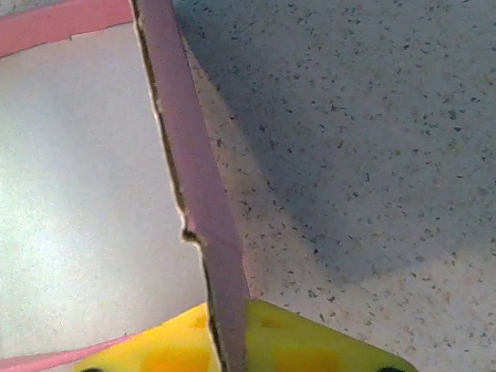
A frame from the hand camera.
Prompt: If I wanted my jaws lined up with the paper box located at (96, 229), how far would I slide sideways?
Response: Probably 8.2 cm to the left.

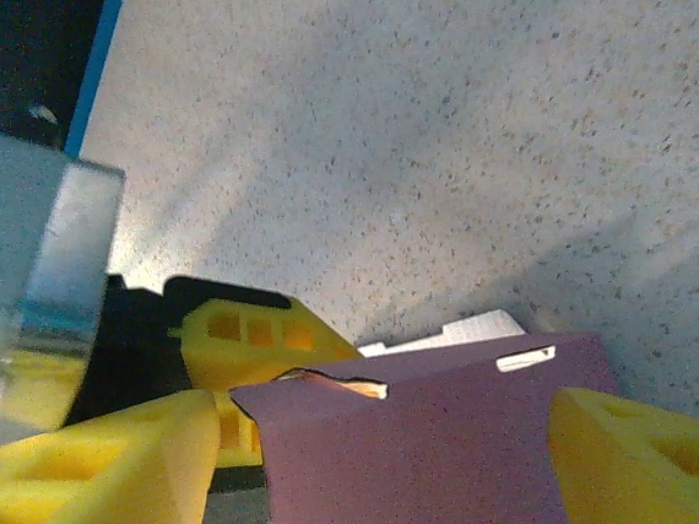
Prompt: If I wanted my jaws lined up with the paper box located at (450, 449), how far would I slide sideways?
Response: Probably 1.7 cm to the right.

